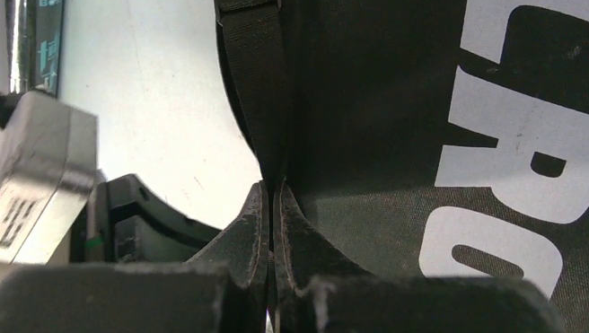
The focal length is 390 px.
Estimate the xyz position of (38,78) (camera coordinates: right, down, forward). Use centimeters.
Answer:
(-30.9, -10.6, 44.4)

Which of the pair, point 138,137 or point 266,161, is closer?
point 266,161

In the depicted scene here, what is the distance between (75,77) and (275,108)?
0.413 meters

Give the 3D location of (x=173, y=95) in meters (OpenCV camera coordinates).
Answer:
(-0.108, -0.064, 0.339)

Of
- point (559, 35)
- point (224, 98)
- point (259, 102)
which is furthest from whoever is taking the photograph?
point (224, 98)

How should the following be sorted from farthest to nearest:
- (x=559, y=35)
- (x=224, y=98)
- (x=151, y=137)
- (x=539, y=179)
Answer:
(x=151, y=137)
(x=224, y=98)
(x=539, y=179)
(x=559, y=35)

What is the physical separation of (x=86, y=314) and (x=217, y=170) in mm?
304

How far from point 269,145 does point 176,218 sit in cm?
7.5

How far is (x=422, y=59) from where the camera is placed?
0.186m

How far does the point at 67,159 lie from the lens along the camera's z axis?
106 millimetres

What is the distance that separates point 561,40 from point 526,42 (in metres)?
0.012

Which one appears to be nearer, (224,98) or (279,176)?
(279,176)

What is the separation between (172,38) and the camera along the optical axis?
1.037ft

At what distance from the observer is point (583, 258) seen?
188mm

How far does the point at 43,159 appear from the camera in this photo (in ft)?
0.330

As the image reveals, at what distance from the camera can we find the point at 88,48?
16.16 inches

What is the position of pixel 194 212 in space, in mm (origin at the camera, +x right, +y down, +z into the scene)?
(-97, 44, 372)

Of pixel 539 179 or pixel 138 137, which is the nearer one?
pixel 539 179

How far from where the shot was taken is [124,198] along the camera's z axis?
0.167 metres

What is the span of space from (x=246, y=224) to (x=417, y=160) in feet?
0.431

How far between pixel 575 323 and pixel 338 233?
0.399ft

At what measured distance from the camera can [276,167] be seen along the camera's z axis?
141 millimetres

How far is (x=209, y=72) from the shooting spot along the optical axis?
30.1 cm
